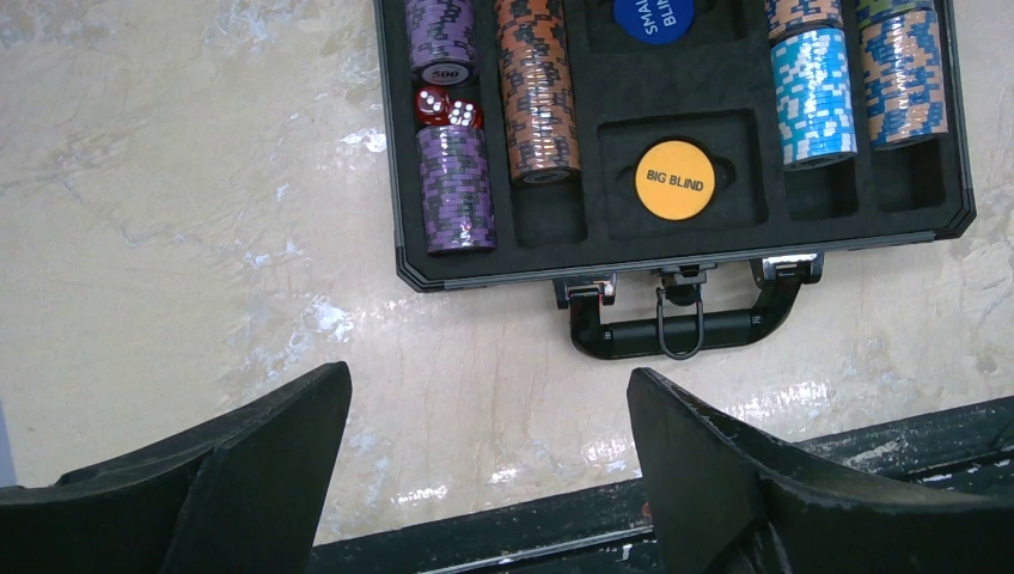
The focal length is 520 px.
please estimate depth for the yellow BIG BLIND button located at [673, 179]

around 312 mm

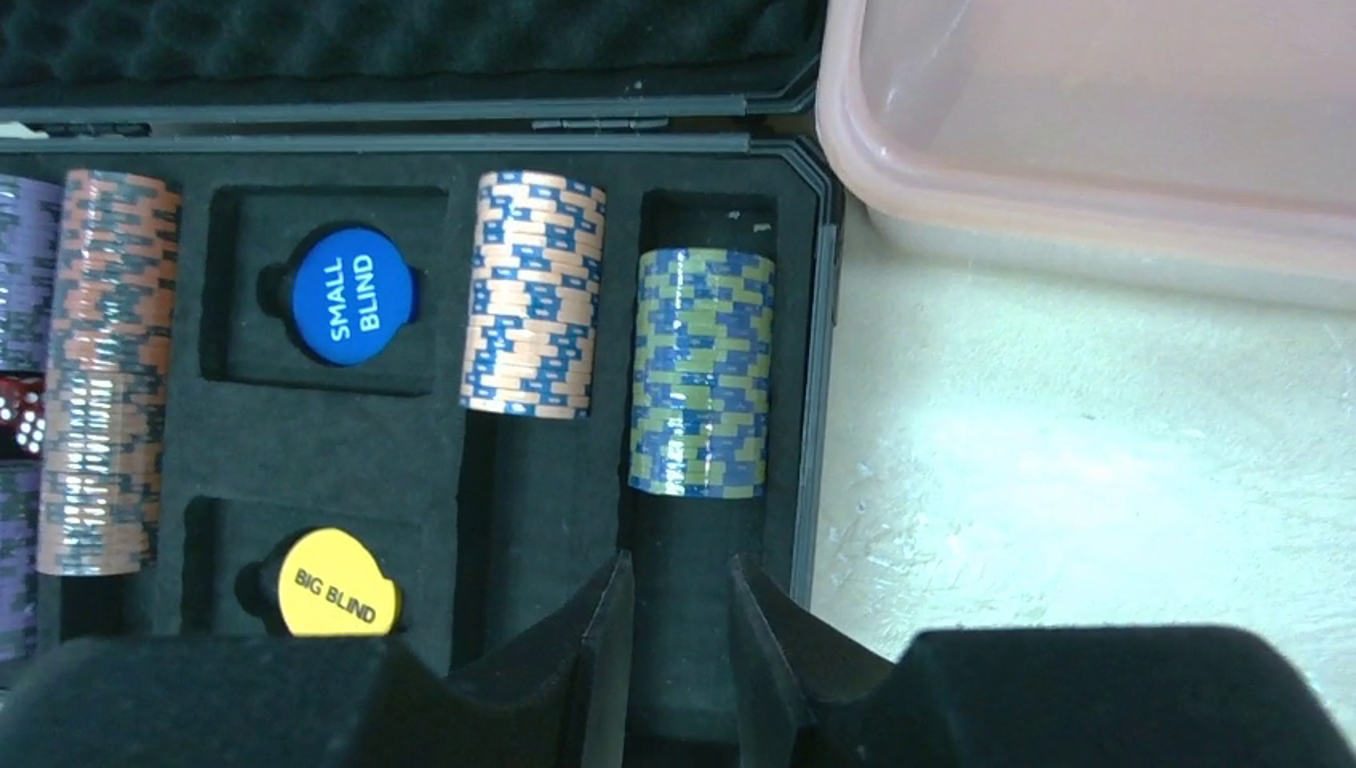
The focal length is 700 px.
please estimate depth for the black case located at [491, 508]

around 229 mm

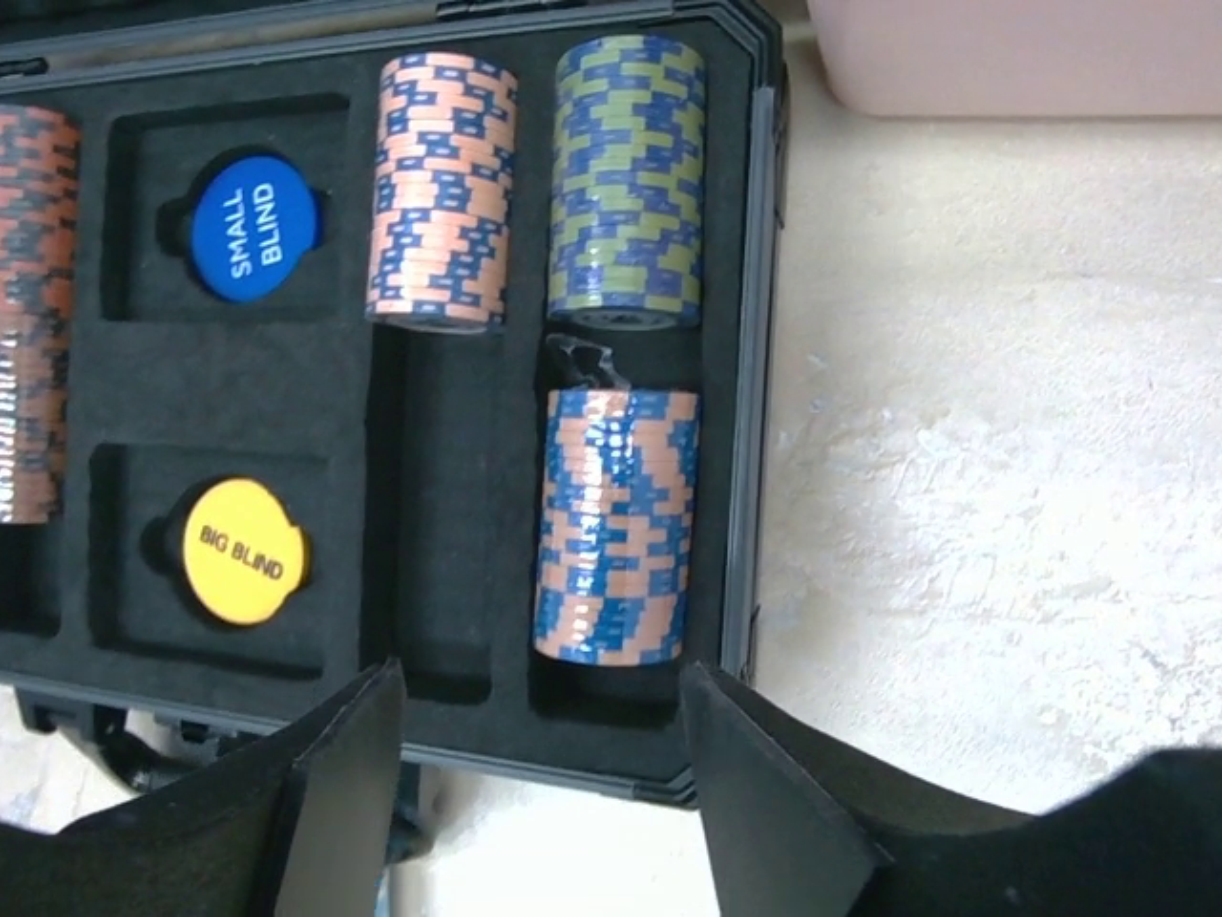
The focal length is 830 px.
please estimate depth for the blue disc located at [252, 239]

around 273 mm

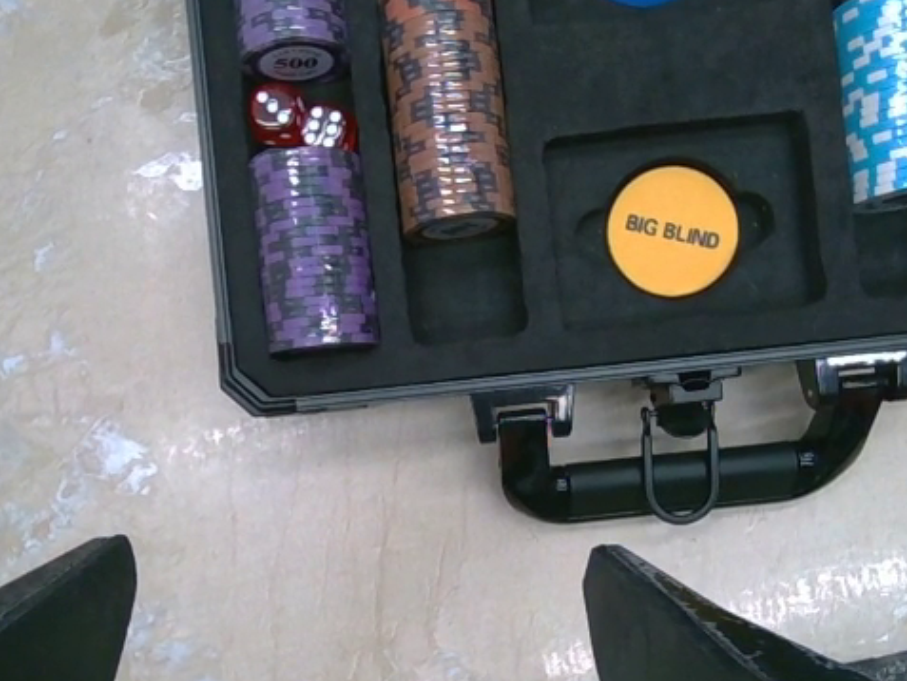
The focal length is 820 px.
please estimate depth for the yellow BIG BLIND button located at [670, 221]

around 303 mm

